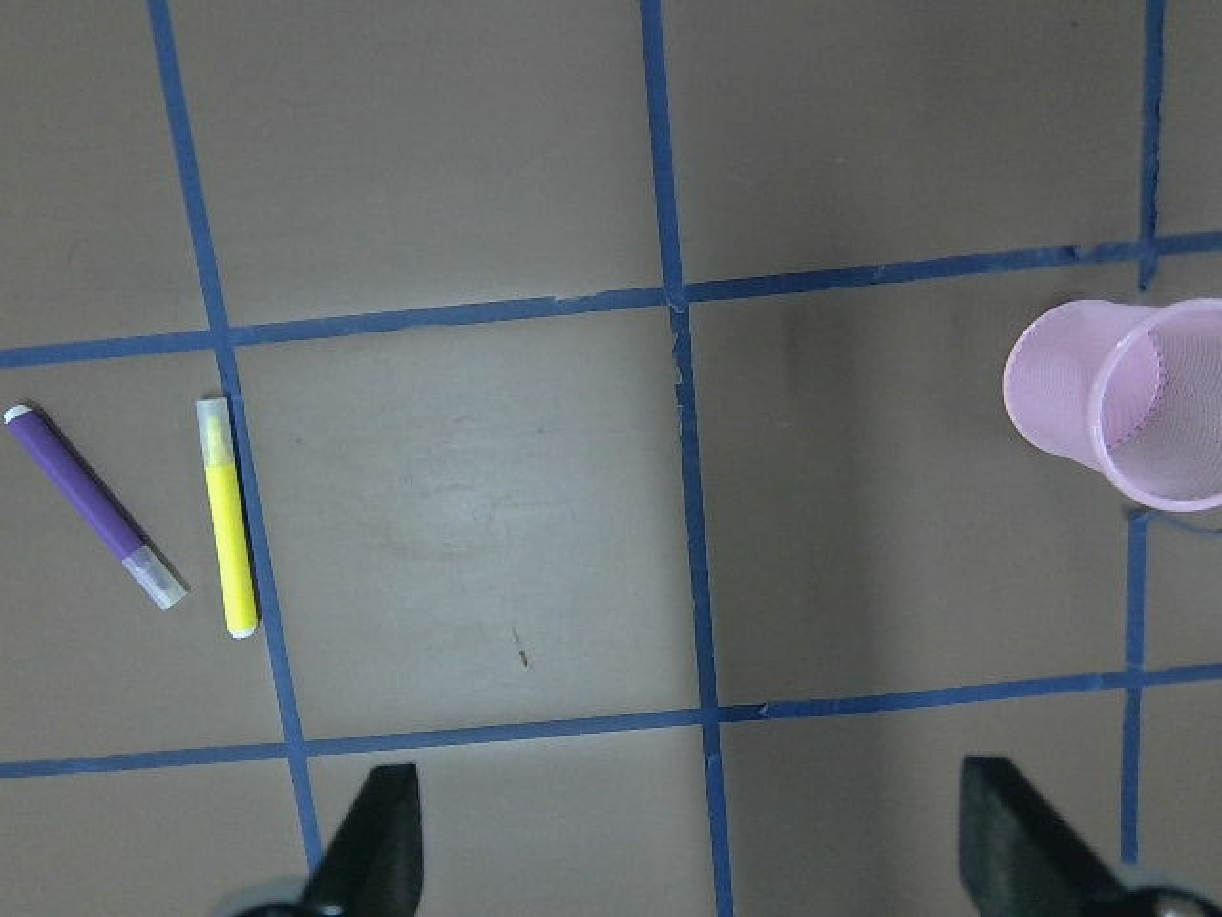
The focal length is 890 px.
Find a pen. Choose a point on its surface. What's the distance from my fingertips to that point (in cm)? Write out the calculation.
Where the fingertips would meet: pixel (684, 779), depth ≈ 16.0 cm
Pen: pixel (27, 425), depth ≈ 46.9 cm
Forward = object depth − fingertip depth = 46.9 − 16.0 = 30.9 cm
Right of the fingertips ≈ -32.5 cm
Down from the fingertips ≈ -7.7 cm
Straight-line distance = √(forward² + right² + down²) = √(30.9² + (-32.5)² + (-7.7)²) = 45.5 cm
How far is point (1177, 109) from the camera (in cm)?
43.8
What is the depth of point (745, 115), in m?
0.441
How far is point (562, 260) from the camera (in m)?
0.457
